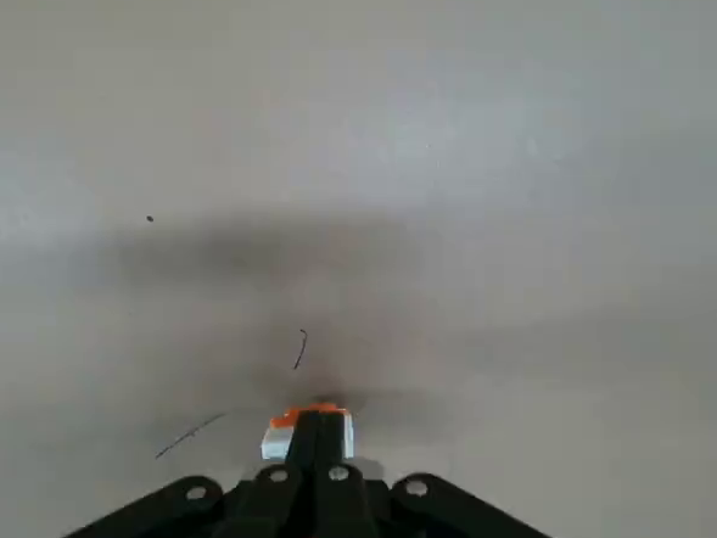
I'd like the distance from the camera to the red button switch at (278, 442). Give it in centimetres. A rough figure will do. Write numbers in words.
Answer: Nineteen centimetres.
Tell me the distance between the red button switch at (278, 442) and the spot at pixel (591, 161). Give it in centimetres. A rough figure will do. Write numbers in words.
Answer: Nineteen centimetres.
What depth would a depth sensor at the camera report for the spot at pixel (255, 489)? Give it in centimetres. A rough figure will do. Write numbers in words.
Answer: Ten centimetres.
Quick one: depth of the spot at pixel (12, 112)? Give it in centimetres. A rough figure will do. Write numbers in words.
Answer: Twenty-two centimetres.
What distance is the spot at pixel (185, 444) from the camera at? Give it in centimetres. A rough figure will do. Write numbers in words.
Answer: Twenty-four centimetres.
